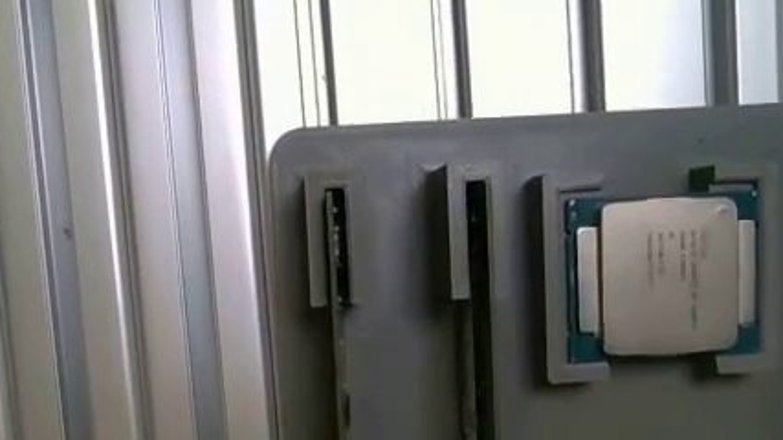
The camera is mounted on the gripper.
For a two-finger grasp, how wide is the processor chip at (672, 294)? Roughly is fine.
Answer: 4 centimetres
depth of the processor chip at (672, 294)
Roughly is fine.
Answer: 19 centimetres
